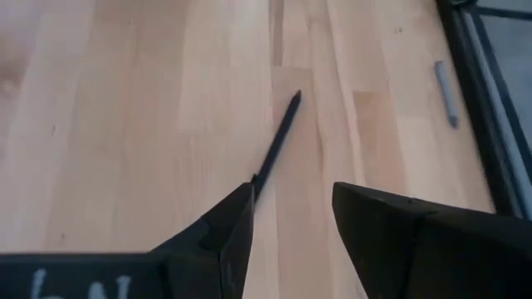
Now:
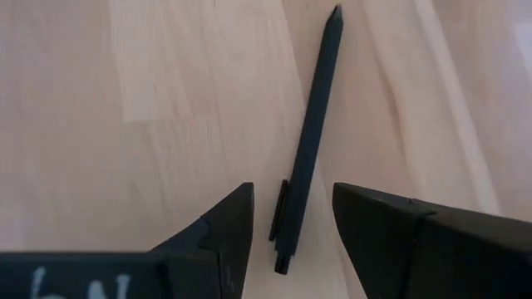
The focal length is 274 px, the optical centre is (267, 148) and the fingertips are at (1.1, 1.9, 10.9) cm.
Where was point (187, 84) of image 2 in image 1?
[214, 117]
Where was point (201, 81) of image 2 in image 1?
[221, 117]
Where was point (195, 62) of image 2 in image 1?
[220, 106]
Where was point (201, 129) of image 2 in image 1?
[216, 143]
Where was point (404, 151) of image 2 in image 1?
[322, 177]
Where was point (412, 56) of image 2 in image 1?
[337, 125]
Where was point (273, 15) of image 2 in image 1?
[265, 89]
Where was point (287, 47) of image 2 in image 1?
[269, 109]
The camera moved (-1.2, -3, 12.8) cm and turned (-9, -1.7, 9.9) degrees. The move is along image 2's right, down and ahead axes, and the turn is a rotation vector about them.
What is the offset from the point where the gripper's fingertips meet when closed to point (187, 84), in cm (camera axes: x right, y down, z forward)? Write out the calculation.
Same point in image 1: (214, 117)
Lens distortion: small
With the camera's turn undone = (214, 117) rotated by (9, 1.7, -9.9) degrees = (213, 82)
Parallax in x = 213 - 187 = 26 px
Pixels from centre = 213 - 267 = -54 px
Depth = (focal length × move right - pixels from centre × move ahead) / parallax = (274 × (-1.2) - (-54) × 12.8) / 26 = (-328.8 - (-691.2)) / 26 = 362.4 / 26 = 13.9 cm
Right of the camera = (x - centre x) × depth / focal length = (187 - 267) × 13.9 / 274 = -4.1 cm
Down from the camera = (y - centre y) × depth / focal length = (84 - 148) × 13.9 / 274 = -3.2 cm
Offset = (right, down, depth) - fingertips = (-4.1, -3.2, 13.9) - (1.1, 1.9, 10.9) = (-5.2, -5.1, 3.0) cm
Between the fingers? no
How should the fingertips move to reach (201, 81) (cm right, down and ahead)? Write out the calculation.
Same point in image 1: (221, 117)
Lens distortion: small
With the camera's turn undone = (221, 117) rotated by (9, 1.7, -9.9) degrees = (220, 81)
Parallax in x = 220 - 201 = 19 px
Pixels from centre = 220 - 267 = -47 px
Depth = (focal length × move right - pixels from centre × move ahead) / parallax = (274 × (-1.2) - (-47) × 12.8) / 19 = (-328.8 - (-601.6)) / 19 = 272.8 / 19 = 14.4 cm
Right of the camera = (x - centre x) × depth / focal length = (201 - 267) × 14.4 / 274 = -3.5 cm
Down from the camera = (y - centre y) × depth / focal length = (81 - 148) × 14.4 / 274 = -3.5 cm
Offset = (right, down, depth) - fingertips = (-3.5, -3.5, 14.4) - (1.1, 1.9, 10.9) = (-4.6, -5.4, 3.5) cm
Between the fingers? no
